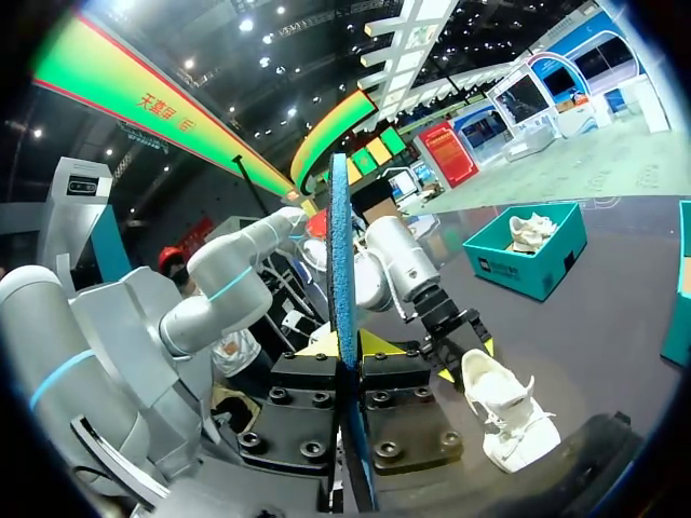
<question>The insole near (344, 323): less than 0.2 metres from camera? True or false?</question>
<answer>True.</answer>
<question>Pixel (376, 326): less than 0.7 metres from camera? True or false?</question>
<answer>False.</answer>
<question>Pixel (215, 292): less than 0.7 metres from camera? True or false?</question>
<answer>True.</answer>
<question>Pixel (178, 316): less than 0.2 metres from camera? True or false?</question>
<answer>False.</answer>
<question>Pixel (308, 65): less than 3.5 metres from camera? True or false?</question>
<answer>False.</answer>
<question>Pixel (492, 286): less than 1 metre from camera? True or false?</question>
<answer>True.</answer>
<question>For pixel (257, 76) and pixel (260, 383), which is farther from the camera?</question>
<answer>Pixel (257, 76).</answer>
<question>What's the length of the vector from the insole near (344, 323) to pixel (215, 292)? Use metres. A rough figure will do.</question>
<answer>0.39 metres.</answer>
